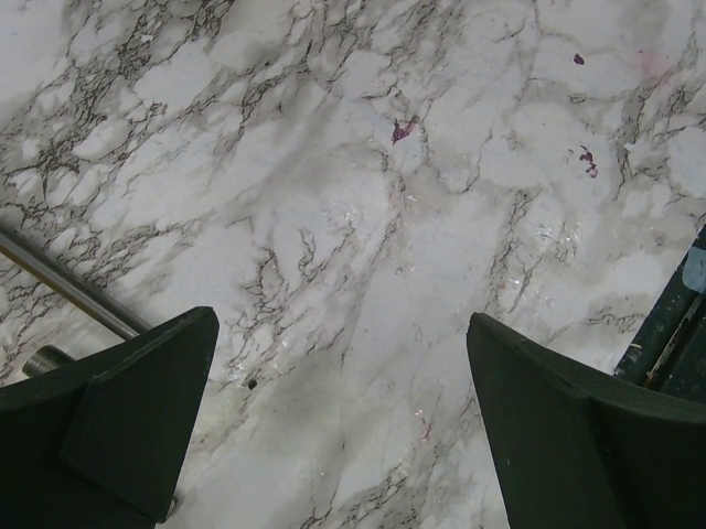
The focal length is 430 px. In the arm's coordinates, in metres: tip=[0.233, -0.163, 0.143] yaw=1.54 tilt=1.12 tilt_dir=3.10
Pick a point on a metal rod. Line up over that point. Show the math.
Metal rod: at (15, 248)
Spot straight below the gripper: (342, 348)
Offset right in the picture: about -0.194 m
Offset up in the picture: about 0.057 m
Picture right, in the arm's axes = (cos(yaw), sin(yaw)) = (cos(1.54), sin(1.54)) = (0.031, 1.000)
Picture up, in the arm's axes = (-sin(yaw), cos(yaw)) = (-1.000, 0.031)
Move = offset right * picture right + offset up * picture up = -0.194 * (0.031, 1.000) + 0.057 * (-1.000, 0.031) = (-0.063, -0.192) m
Goal = tip + move = (0.233, -0.163) + (-0.063, -0.192) = (0.170, -0.355) m
Distance to move = sqrt((-0.063)^2 + (-0.192)^2) = 0.202 m
Lined up to begin with (within 0.02 m)? 0.202 >= 0.02, so no
